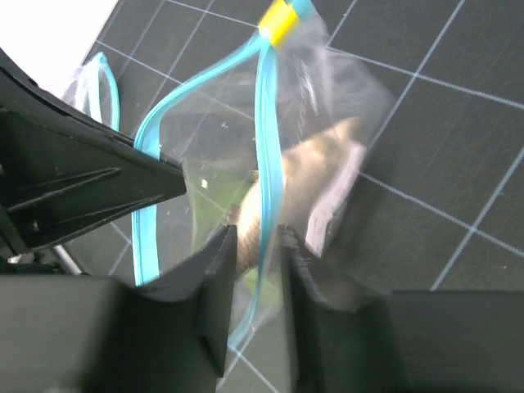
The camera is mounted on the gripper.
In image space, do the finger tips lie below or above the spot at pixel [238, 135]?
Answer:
The finger tips appear below the spot at pixel [238, 135] in the image.
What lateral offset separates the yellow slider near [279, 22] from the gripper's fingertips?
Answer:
Estimate: 10 millimeters to the right.
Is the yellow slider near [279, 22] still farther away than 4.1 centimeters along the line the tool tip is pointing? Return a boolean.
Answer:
True
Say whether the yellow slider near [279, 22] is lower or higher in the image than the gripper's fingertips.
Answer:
The yellow slider near [279, 22] is higher in the image.
